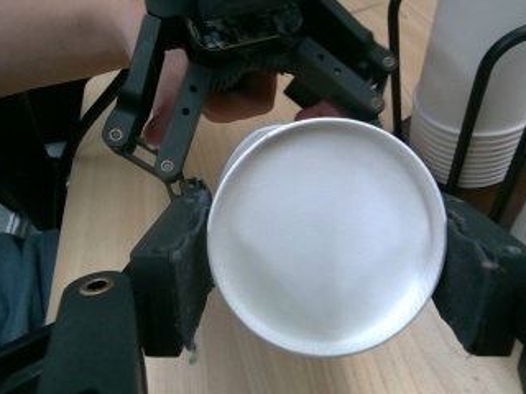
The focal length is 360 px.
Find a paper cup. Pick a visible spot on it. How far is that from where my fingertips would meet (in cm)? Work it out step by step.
Where the fingertips would meet: at (313, 224), depth ~ 11.2 cm
Paper cup: at (327, 217), depth ~ 8.4 cm
Ahead = object depth - fingertip depth = 8.4 - 11.2 = -2.8 cm
Right of the fingertips ~ 0.1 cm
Down from the fingertips ~ -0.4 cm
Distance = sqrt(ahead**2 + right**2 + down**2) = sqrt((-2.8)**2 + 0.1**2 + (-0.4)**2) = 2.8 cm
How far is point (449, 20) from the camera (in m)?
0.181
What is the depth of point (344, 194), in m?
0.083
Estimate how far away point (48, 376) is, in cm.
4.8
